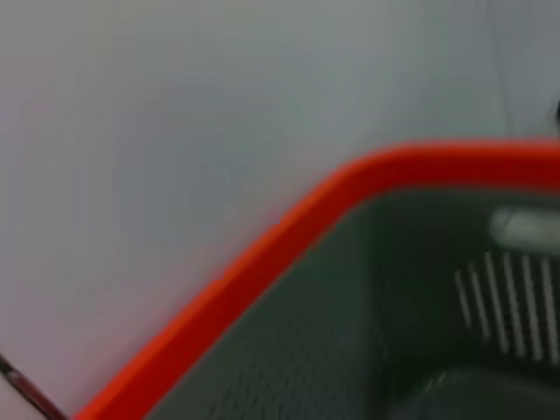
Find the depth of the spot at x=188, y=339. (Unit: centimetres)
25.3 cm.
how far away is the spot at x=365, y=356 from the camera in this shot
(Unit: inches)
13.8 in.
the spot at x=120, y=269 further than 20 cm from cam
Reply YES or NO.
YES.
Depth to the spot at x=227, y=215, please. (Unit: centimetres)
28.1 cm.
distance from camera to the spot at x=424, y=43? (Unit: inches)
14.6 in.
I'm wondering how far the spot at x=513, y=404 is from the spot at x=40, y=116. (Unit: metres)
0.332 m.
